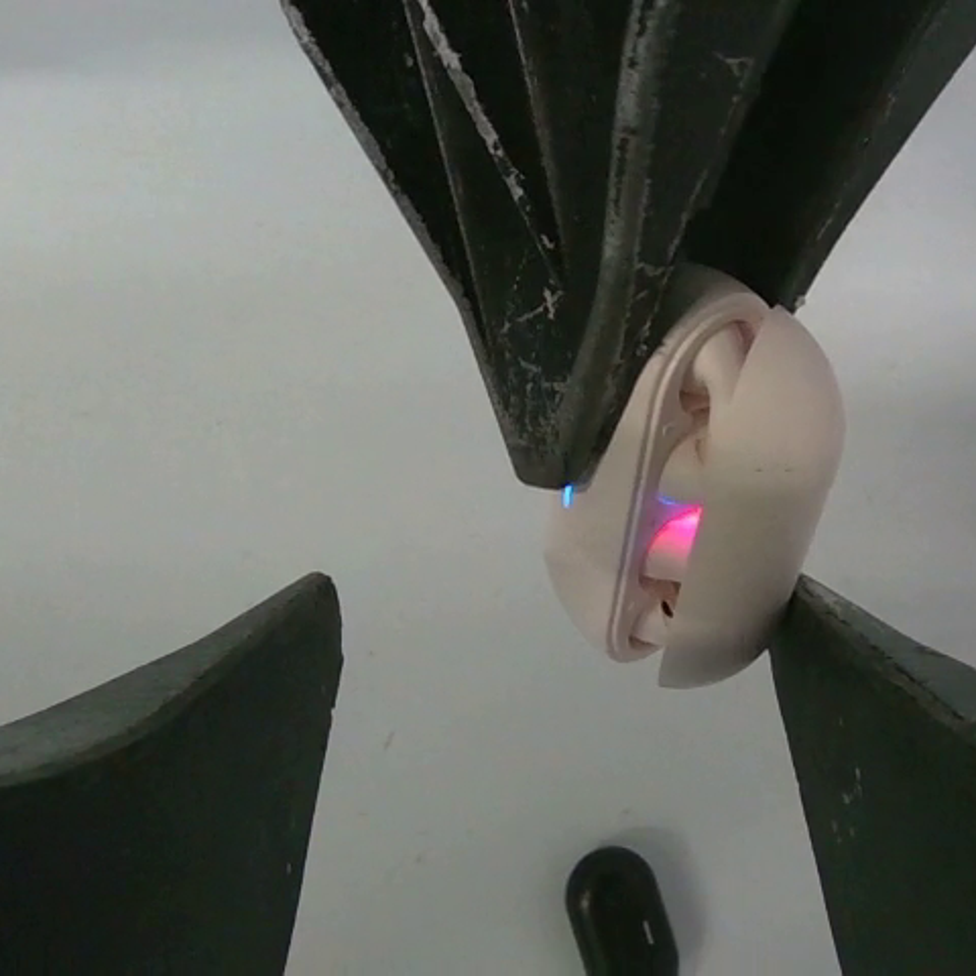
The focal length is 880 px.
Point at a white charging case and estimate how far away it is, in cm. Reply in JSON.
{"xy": [684, 529], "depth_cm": 12.1}
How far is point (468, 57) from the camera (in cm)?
9.5
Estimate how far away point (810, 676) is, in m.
0.125
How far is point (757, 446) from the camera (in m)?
0.113
